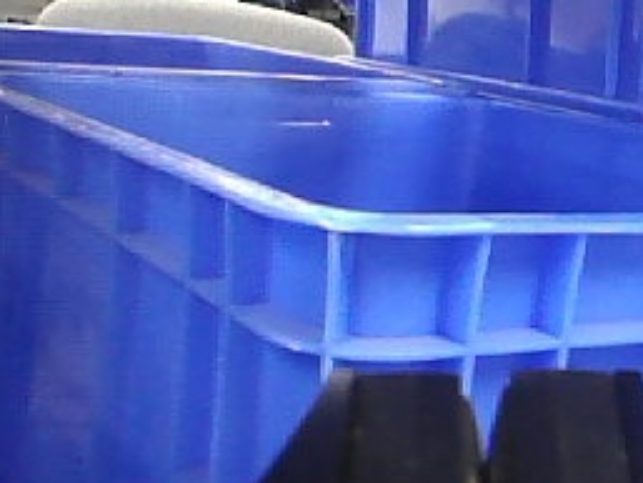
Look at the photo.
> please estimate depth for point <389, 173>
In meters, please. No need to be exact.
0.72m
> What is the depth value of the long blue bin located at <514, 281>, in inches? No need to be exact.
12in
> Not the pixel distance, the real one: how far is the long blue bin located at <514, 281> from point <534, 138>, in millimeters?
409mm
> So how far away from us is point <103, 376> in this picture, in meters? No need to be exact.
0.41m
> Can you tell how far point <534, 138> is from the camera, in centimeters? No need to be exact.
69cm
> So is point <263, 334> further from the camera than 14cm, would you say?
yes
